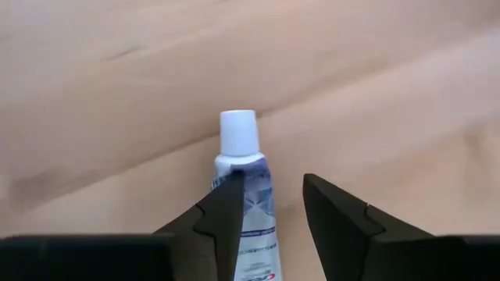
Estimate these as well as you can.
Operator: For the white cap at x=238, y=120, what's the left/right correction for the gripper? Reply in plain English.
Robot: Seen from the wrist camera, the white cap at x=238, y=120 is offset from the fingertips by 1.6cm to the left.
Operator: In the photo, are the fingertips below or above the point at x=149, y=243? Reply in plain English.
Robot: The fingertips appear above the point at x=149, y=243 in the photo.
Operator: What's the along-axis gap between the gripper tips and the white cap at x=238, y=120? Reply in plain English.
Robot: Ignoring sideways offset, the white cap at x=238, y=120 is ahead of the fingertips along the gripper's axis by 1.2cm.
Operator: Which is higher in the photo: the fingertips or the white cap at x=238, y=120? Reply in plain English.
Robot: In the photo, the white cap at x=238, y=120 appears higher than the fingertips.
